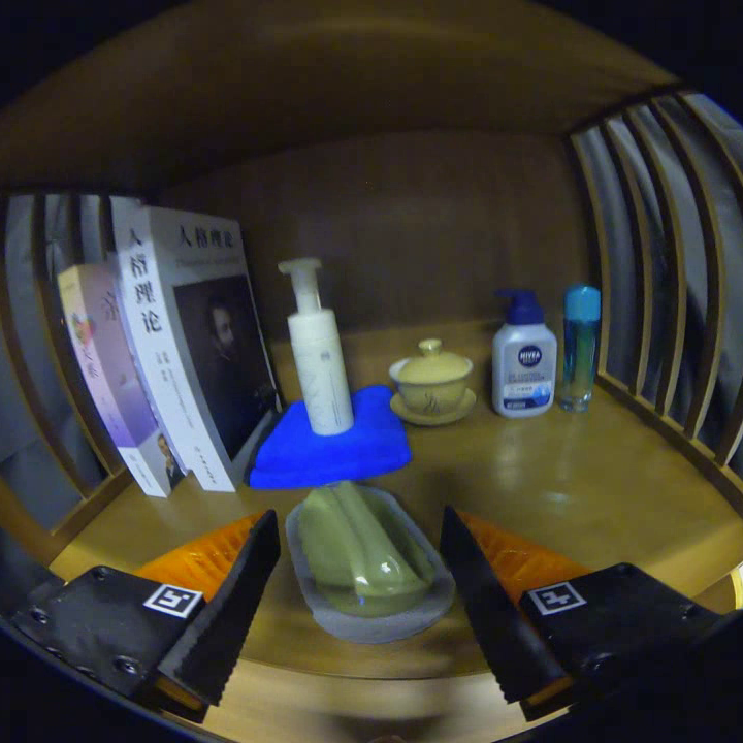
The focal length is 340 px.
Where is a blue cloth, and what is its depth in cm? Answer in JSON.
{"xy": [303, 460], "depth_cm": 26.2}
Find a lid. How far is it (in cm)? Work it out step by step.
Location: (437, 367)
Edges: (408, 361), (471, 361)
Size in the image = 471 - 408 = 63 px
Actual size: about 6.1 cm
Depth = focal length * actual size / size in the image = 340 * 6.1 / 63 = 32.9 cm
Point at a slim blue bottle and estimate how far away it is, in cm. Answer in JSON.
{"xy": [584, 295], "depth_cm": 24.7}
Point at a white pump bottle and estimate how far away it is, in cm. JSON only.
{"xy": [313, 328], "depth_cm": 28.0}
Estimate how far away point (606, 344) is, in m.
0.323
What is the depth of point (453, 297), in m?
0.353
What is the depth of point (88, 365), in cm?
19.9
